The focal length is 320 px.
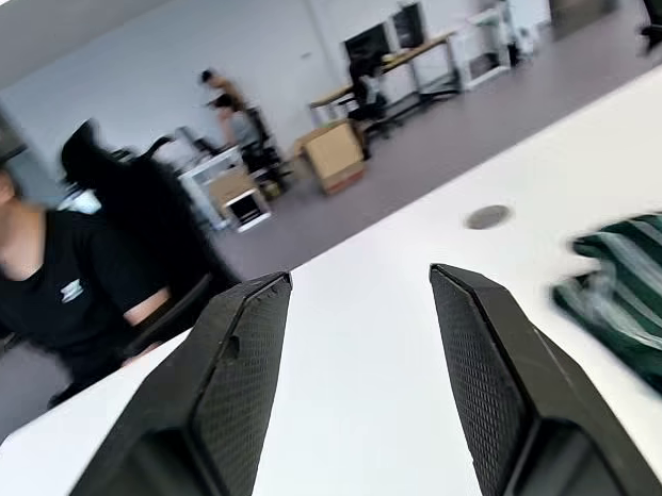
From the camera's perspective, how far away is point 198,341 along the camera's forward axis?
0.06 metres

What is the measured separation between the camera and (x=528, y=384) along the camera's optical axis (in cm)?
5.2

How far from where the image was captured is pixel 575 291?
260mm

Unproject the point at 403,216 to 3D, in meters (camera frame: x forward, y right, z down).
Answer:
(0.498, 0.112, -0.048)

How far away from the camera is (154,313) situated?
0.84m

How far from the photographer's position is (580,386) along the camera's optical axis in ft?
0.17

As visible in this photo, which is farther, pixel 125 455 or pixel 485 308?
pixel 485 308

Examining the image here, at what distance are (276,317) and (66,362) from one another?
3.582ft

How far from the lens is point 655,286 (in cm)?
23.2

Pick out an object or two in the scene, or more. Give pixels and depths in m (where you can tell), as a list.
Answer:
- white tabletop (392,354)
- cardboard box (336,153)
- round grey port (487,215): 0.412 m
- grey floor (499,110)

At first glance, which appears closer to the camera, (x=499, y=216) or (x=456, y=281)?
(x=456, y=281)

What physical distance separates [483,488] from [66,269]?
3.303ft

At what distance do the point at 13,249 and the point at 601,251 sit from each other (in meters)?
1.13

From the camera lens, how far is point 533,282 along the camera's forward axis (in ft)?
0.94

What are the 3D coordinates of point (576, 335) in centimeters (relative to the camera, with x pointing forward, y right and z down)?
(23.4, 18.2, 6.6)

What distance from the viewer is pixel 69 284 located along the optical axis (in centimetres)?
80.9

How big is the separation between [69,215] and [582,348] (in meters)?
1.05

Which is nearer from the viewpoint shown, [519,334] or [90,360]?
[519,334]
